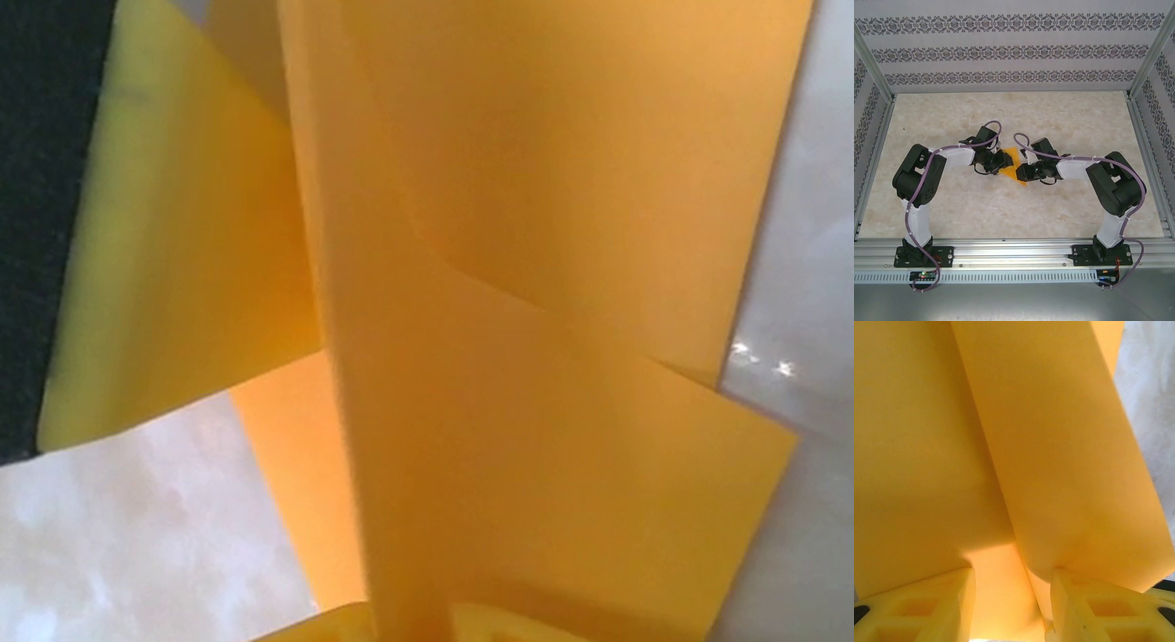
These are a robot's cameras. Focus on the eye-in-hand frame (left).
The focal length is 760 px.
The paper sheet at x=529, y=172 is positioned to the gripper's right.
